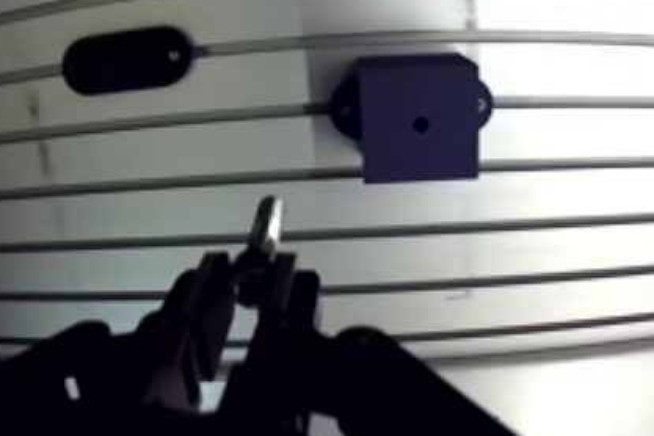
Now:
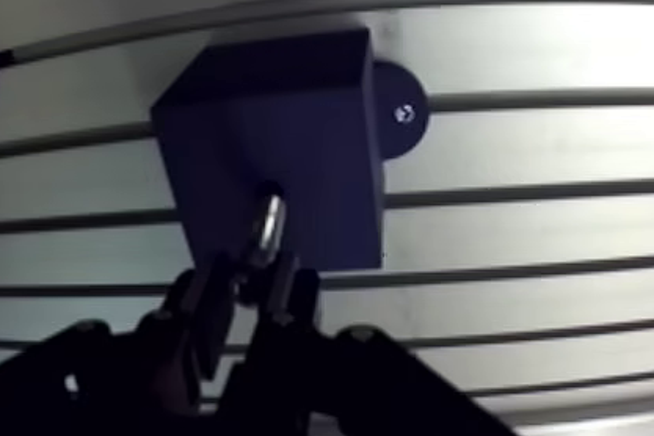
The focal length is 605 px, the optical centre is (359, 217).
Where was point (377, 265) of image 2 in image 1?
[477, 179]
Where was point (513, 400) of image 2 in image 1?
[537, 338]
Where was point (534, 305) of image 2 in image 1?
[553, 251]
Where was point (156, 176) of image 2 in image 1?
[305, 146]
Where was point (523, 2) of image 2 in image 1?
[548, 42]
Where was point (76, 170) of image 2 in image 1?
[245, 137]
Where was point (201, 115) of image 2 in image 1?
[390, 77]
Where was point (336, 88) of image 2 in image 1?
[466, 68]
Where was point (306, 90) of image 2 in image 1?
[450, 68]
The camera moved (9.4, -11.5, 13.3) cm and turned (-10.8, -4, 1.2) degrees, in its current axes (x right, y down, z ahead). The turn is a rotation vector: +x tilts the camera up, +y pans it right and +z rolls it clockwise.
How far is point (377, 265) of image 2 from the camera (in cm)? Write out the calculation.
Same point in image 1: (477, 179)
Lens distortion: small
Corrected for the turn = (477, 179) rotated by (10.8, 4, -1.2) degrees = (524, 57)
Disparity in y = 57 - 265 = -208 px
Pixels from centre = 57 - 217 = -160 px
Depth = (focal length * move down - pixels from centre * move ahead) / disparity = (605 * (-11.5) - (-160) * 13.3) / (-208) = (-6957.5 - (-2128)) / (-208) = -4829.5 / (-208) = 23.2 cm
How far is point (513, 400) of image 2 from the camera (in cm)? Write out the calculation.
Same point in image 1: (537, 338)
Lens distortion: too large to triangulate
Estimated depth ≈ 37.9 cm
